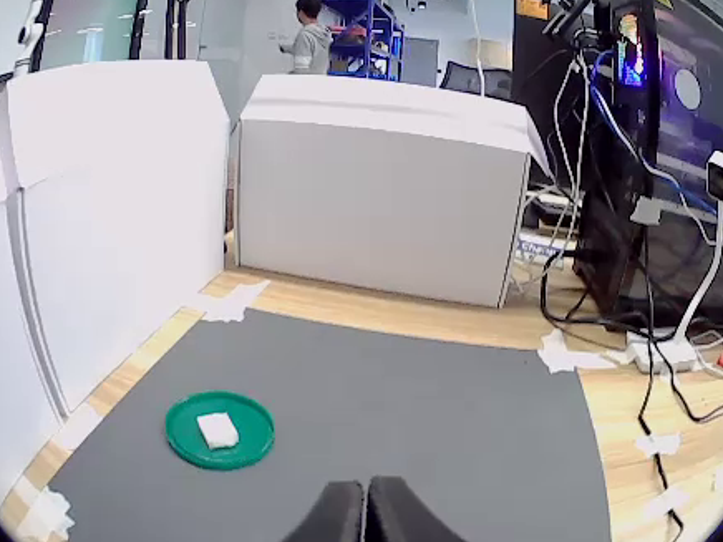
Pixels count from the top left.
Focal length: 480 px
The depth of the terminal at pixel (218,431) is 29.7 centimetres.
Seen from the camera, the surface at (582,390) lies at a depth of 38.4 centimetres.
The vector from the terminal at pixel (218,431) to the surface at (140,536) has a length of 12.4 centimetres.
